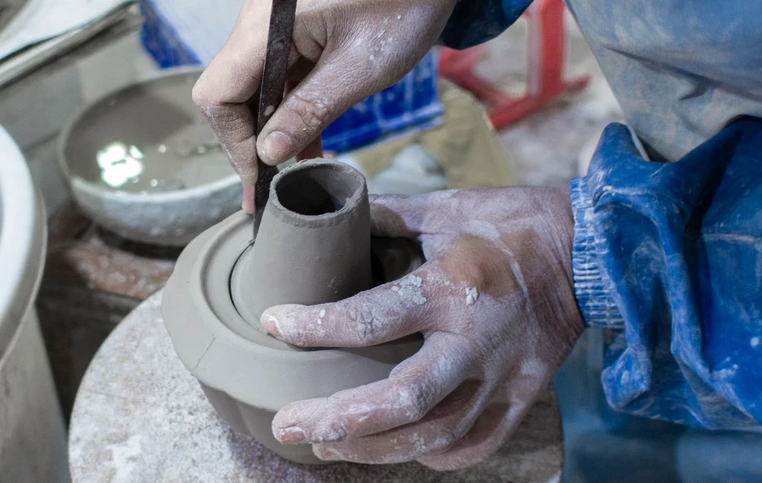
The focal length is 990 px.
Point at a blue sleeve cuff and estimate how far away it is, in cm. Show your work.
Location: (589, 264)
Opposite edges: (575, 177), (601, 327)
Apparent size = √((601 − 575)² + (327 − 177)²) = 152 px
Physical size ≈ 8.4 cm
Depth = focal length × physical size ÷ apparent size = 990 × 8.4 ÷ 152 = 54.7 cm
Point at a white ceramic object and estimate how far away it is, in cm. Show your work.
Location: (154, 134)
Opposite edges: (97, 100), (206, 227)
Apparent size = √((206 − 97)² + (227 − 100)²) = 167 px
Physical size ≈ 14.0 cm
Depth = focal length × physical size ÷ apparent size = 990 × 14.0 ÷ 167 = 83.0 cm
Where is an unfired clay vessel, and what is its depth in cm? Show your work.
Location: (280, 274)
Opposite edges: (221, 414), (353, 169)
Apparent size = √((353 − 221)² + (414 − 169)²) = 278 px
Physical size ≈ 14.2 cm
Depth = focal length × physical size ÷ apparent size = 990 × 14.2 ÷ 278 = 50.6 cm
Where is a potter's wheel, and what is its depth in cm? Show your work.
Location: (195, 442)
Opposite edges: (77, 407), (557, 468)
Apparent size = √((557 − 77)² + (468 − 407)²) = 484 px
Physical size ≈ 27.8 cm
Depth = focal length × physical size ÷ apparent size = 990 × 27.8 ÷ 484 = 56.9 cm
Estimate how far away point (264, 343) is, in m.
0.509
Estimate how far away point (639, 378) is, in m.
0.527
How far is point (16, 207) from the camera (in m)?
0.577
